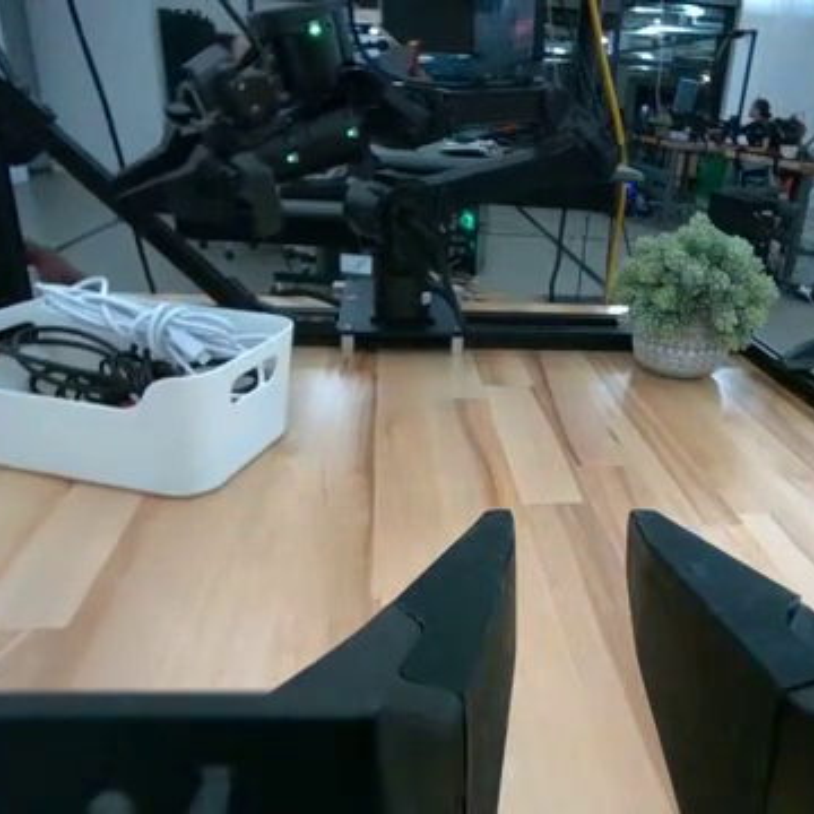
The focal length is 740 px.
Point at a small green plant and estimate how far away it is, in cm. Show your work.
Position in the image: (697, 283)
Edge pixels: (630, 334), (757, 255)
Apparent size = √((757 − 630)² + (334 − 255)²) = 150 px
Real size ≈ 13.9 cm
Depth = focal length × real size / apparent size = 740 × 13.9 / 150 = 68.6 cm
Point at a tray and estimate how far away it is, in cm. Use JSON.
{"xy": [109, 419], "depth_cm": 43.2}
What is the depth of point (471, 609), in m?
0.075
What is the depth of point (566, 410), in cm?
63.4
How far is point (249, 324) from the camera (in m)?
0.532
